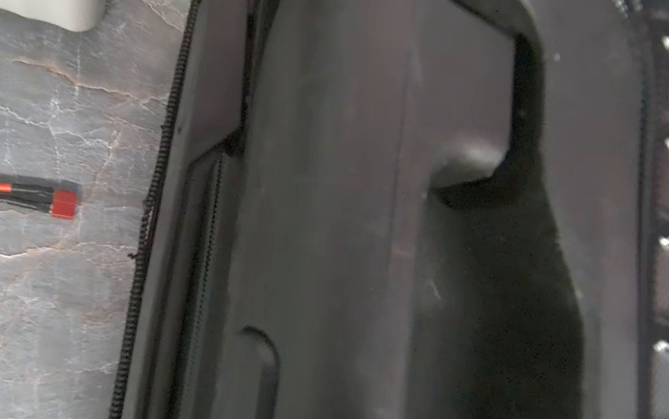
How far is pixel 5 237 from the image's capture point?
0.693 feet

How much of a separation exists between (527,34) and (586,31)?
0.010 meters

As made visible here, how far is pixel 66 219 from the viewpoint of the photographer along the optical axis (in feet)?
0.742

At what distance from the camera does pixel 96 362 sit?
228 millimetres

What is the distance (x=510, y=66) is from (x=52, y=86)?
0.758 ft

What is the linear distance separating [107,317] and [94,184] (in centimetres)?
6.7

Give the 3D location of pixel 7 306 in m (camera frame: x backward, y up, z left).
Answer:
(-0.209, -0.045, 0.162)

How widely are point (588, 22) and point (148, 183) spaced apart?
8.66 inches

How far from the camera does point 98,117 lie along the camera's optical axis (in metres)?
0.238

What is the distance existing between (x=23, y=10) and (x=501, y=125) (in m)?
0.226

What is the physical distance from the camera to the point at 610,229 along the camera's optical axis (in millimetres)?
86

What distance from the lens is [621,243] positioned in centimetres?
8.7

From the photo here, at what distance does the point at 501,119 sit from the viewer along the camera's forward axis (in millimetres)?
85

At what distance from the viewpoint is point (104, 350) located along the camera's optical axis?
0.230m

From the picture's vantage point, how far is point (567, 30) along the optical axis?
0.087 meters

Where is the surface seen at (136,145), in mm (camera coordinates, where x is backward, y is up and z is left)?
(-247, 34, 111)

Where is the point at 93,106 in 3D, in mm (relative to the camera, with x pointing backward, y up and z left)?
(-237, 52, 132)
